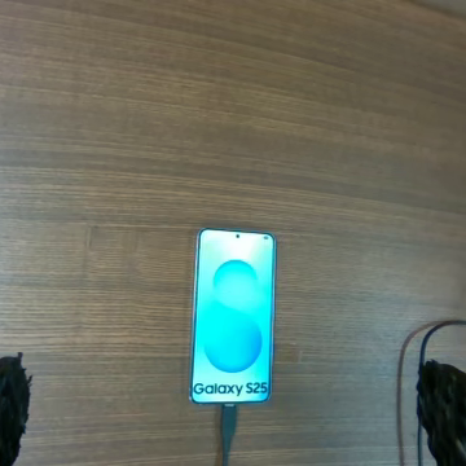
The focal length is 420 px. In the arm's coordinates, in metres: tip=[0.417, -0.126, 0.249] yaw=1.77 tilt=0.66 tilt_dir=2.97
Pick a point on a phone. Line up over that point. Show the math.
Phone: pixel (234, 303)
Spot straight below the gripper: (143, 320)
Offset right in the picture ≈ 0.077 m
Offset up in the picture ≈ 0.015 m
Picture right, in the arm's axes = (cos(yaw), sin(yaw)) = (cos(1.77), sin(1.77)) = (-0.198, 0.980)
Picture up, in the arm's axes = (-sin(yaw), cos(yaw)) = (-0.980, -0.198)
Move = offset right × picture right + offset up × picture up = 0.077 × (-0.198, 0.980) + 0.015 × (-0.980, -0.198) = (-0.030, 0.072) m
Target = tip + move = (0.417, -0.126) + (-0.030, 0.072) = (0.387, -0.054) m
Length of the move = √((-0.030)² + 0.072²) = 0.078 m
Already lined up (within 0.02 m)? 0.078 ≥ 0.02, so no
